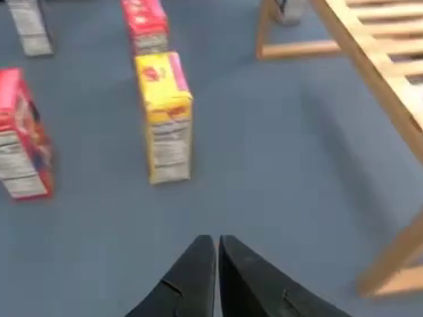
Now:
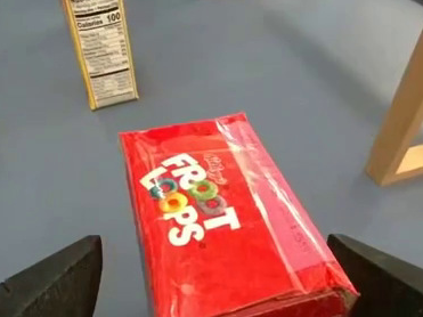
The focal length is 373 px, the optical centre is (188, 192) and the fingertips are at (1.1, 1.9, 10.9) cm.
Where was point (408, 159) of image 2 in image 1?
[397, 279]
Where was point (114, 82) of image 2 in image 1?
[173, 170]
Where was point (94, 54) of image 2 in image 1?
[161, 154]
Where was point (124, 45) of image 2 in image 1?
[186, 147]
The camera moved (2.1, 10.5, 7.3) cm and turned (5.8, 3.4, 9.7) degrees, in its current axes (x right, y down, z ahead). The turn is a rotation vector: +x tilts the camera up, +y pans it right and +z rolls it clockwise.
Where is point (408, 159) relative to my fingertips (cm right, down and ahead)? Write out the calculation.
Same point in image 1: (397, 279)
Lens distortion: small
Without the rotation = (397, 279) rotated by (-5.8, -3.4, -9.7) degrees = (388, 281)
Shift in y = 281 - 159 = 122 px
Pixels from centre = 281 - 192 = 89 px
Depth = (focal length × move down - pixels from centre × move ahead) / shift = (373 × 10.5 - 89 × 7.3) / 122 = (3916.5 - 649.7) / 122 = 3266.8 / 122 = 26.8 cm
Right of the camera ≈ 16.0 cm
Down from the camera ≈ -2.4 cm
From the fingertips = (right, down, depth) - fingertips = (16.0, -2.4, 26.8) - (1.1, 1.9, 10.9) = (14.9, -4.3, 15.9) cm
Between the fingers? no
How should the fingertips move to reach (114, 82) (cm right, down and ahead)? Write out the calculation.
Same point in image 1: (173, 170)
Lens distortion: small
Without the rotation = (173, 170) rotated by (-5.8, -3.4, -9.7) degrees = (151, 212)
Shift in y = 212 - 82 = 130 px
Pixels from centre = 212 - 192 = 20 px
Depth = (focal length × move down - pixels from centre × move ahead) / shift = (373 × 10.5 - 20 × 7.3) / 130 = (3916.5 - 146) / 130 = 3770.5 / 130 = 29.0 cm
Right of the camera = (x - centre x) × depth / focal length = (114 - 188) × 29.0 / 373 = -5.8 cm
Down from the camera = (y - centre y) × depth / focal length = (82 - 192) × 29.0 / 373 = -8.6 cm
From the fingertips = (right, down, depth) - fingertips = (-5.8, -8.6, 29.0) - (1.1, 1.9, 10.9) = (-6.9, -10.5, 18.1) cm
Between the fingers? no
